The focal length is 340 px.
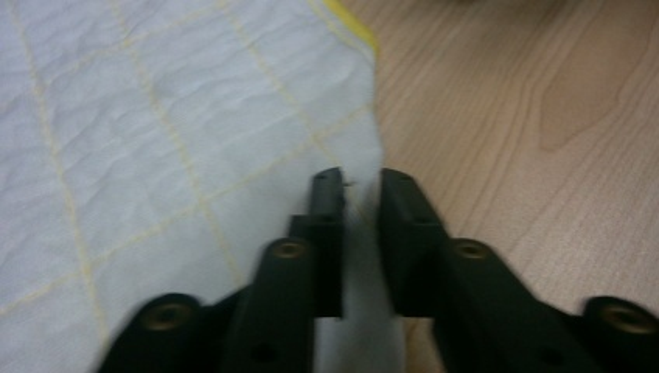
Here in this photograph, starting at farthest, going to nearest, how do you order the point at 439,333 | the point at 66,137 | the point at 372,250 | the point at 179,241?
1. the point at 66,137
2. the point at 179,241
3. the point at 372,250
4. the point at 439,333

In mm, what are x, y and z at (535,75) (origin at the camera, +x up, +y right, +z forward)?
(43, 80, 130)

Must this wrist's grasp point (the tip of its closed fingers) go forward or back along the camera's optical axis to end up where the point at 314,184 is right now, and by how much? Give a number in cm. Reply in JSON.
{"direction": "back", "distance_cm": 2.0}

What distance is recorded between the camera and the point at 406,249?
7.3 centimetres

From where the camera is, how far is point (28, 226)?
12.9cm

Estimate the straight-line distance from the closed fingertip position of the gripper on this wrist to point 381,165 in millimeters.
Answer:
18

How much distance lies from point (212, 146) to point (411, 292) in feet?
0.31

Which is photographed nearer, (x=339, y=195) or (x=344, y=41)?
(x=339, y=195)

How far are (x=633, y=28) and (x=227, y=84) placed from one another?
16.6 cm

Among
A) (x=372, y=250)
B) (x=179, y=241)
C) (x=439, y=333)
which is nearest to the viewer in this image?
(x=439, y=333)

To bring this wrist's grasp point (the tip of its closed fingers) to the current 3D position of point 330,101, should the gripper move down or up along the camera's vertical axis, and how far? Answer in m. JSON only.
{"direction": "up", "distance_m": 0.042}

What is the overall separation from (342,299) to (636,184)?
0.11m

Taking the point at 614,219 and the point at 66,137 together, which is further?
the point at 66,137

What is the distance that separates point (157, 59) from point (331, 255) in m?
0.14

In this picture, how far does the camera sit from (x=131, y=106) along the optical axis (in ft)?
0.48

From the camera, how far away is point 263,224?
4.68 inches

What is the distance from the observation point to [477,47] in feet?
0.45

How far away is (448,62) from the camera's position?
0.14 meters

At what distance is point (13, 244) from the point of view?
4.99 inches

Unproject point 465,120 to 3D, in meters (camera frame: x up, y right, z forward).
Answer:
(0.025, 0.051, 0.126)

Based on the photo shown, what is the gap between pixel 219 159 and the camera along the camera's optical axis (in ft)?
0.43

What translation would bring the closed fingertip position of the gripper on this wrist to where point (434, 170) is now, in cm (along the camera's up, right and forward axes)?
(1.3, 2.8, 0.6)

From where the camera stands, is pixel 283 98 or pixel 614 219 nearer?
pixel 614 219

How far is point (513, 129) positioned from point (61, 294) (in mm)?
172

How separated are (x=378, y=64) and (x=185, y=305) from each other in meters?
0.12

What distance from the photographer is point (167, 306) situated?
0.06m

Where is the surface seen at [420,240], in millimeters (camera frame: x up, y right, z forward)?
(-11, 19, 72)
